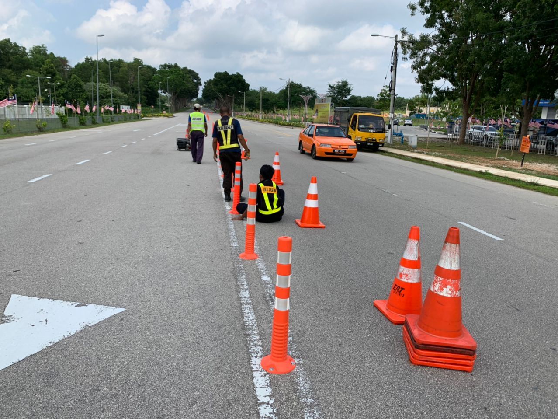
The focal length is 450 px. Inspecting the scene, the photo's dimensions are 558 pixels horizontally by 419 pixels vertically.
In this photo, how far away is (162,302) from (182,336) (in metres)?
0.71

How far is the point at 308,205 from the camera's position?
24.1ft

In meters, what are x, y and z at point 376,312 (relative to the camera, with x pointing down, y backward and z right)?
(0.95, -4.21, 0.91)

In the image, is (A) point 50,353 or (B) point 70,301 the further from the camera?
(B) point 70,301

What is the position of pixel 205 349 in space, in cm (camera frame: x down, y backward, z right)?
(105, -339, -55)

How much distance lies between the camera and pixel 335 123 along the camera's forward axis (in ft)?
112

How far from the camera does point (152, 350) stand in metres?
3.37

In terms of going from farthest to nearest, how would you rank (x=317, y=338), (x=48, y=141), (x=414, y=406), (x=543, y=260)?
(x=48, y=141) > (x=543, y=260) > (x=317, y=338) > (x=414, y=406)

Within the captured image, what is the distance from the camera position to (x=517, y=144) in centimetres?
3163

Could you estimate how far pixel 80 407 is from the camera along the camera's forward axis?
8.87 ft

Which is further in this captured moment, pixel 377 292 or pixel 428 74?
pixel 428 74

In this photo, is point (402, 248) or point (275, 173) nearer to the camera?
point (402, 248)

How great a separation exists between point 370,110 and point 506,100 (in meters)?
9.21

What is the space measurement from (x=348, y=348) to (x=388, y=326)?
24.2 inches

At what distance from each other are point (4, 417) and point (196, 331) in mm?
1416

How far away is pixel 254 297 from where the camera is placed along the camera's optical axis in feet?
14.4

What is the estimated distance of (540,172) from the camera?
18.1 m

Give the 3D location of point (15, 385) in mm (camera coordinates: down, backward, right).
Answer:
(1123, -2895, -1679)

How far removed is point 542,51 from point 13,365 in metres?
30.8

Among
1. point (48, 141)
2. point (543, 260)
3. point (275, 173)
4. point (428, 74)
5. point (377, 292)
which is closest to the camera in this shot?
point (377, 292)

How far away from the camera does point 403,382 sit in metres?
3.10

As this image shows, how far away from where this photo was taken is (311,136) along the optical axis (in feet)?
67.8

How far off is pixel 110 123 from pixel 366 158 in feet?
131
